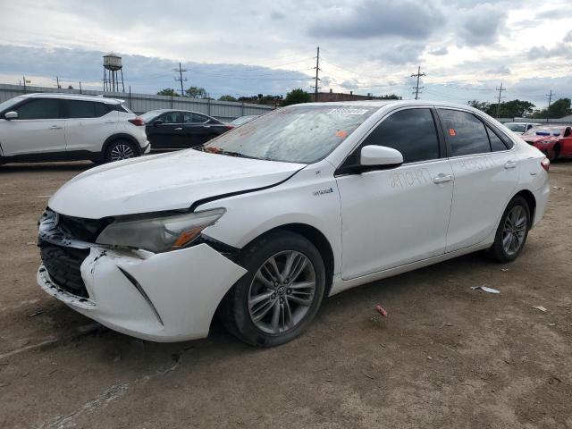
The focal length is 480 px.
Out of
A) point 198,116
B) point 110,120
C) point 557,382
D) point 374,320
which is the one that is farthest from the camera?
point 198,116

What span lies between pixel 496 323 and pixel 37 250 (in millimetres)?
4305

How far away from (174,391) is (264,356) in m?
0.61

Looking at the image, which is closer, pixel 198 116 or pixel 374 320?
pixel 374 320

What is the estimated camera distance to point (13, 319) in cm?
341

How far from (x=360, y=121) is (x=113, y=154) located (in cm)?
853

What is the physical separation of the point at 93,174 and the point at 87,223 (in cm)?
71

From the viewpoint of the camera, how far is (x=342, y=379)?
2.82m

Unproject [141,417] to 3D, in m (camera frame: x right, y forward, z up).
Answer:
(-0.72, 2.43, -1.02)

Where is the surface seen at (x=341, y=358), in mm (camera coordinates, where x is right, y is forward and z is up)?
(351, 3043, -906)

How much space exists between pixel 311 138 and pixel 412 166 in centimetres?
85

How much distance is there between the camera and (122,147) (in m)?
11.0

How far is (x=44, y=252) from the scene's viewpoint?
3098 mm

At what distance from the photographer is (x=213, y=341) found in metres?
3.19

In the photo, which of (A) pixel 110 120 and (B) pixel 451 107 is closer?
(B) pixel 451 107

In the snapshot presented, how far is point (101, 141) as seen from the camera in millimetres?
10703

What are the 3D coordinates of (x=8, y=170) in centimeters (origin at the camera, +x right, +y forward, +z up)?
(-631, 1103, 101)

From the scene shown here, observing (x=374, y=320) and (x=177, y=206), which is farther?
(x=374, y=320)

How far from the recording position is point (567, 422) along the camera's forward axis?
251cm

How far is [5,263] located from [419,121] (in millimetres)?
3983

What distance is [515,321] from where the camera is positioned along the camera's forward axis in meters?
3.69

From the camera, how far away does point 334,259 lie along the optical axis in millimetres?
3326

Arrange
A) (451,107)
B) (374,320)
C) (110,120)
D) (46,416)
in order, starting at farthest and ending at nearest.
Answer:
(110,120), (451,107), (374,320), (46,416)
